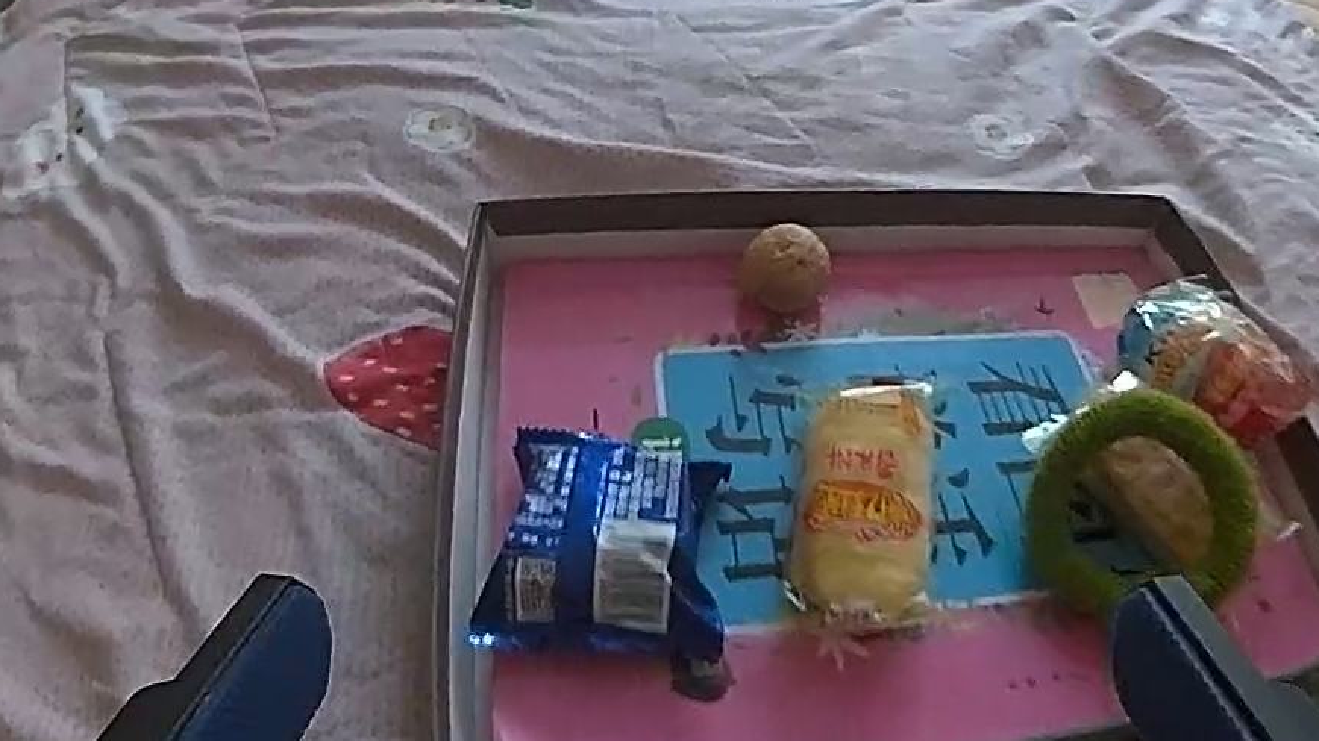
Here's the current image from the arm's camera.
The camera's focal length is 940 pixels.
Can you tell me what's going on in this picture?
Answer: A gripper is positioned over a shallow box with a pink and blue base holding wrapped snacks, a round brown walnut-like object and a fuzzy green ring, all resting on a rumpled pink patterned cloth.
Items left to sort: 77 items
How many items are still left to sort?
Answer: There are 77 items left to sort.
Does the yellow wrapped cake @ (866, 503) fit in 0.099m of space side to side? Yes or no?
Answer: yes
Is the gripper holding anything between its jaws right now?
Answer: No, the jaws are wide open and nothing is gripped between them.
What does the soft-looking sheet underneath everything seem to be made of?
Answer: It seems to be made of woven fabric.
